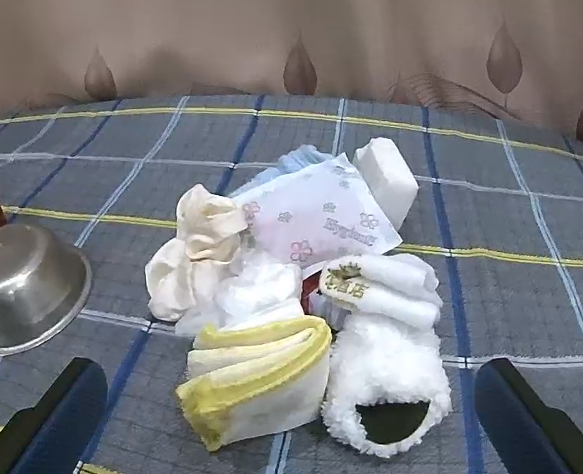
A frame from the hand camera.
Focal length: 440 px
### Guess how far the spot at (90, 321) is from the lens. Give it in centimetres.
Its depth is about 28.0 centimetres.

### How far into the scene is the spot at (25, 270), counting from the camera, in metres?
Around 0.264 metres.

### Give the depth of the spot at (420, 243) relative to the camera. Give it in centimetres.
The spot at (420, 243) sits about 34.5 centimetres away.

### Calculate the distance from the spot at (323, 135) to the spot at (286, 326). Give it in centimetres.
About 33.7 centimetres.

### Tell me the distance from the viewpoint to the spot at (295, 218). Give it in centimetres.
Depth: 28.8 centimetres.

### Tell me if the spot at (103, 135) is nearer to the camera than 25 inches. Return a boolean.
True

